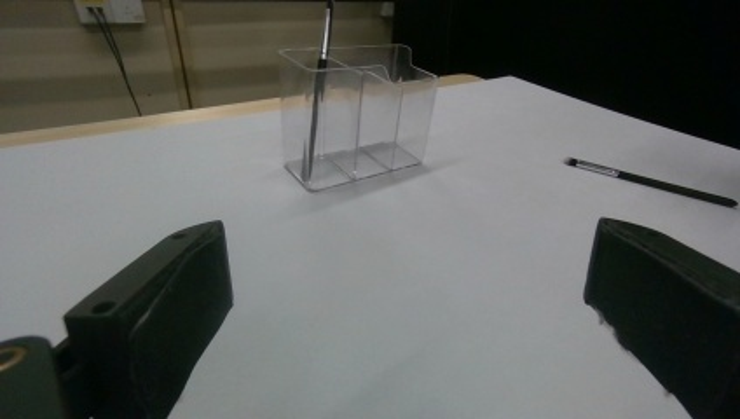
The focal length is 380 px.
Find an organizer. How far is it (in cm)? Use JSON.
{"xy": [360, 100], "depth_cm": 28.9}
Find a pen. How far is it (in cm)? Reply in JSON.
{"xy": [594, 168], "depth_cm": 40.0}
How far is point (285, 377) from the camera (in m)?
0.18
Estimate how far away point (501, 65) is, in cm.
132.8
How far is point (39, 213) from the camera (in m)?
0.26
